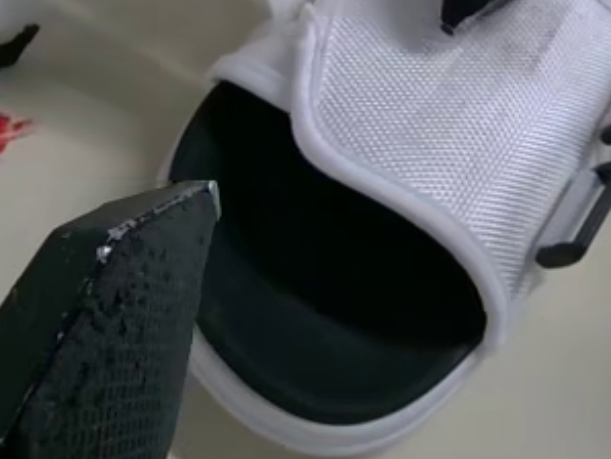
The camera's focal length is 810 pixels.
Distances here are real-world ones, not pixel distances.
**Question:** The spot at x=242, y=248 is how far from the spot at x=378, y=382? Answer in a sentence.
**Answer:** In the real scene, the spot at x=378, y=382 and the spot at x=242, y=248 are separated by 43 mm, point to point.

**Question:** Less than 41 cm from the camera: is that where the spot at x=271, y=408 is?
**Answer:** Yes.

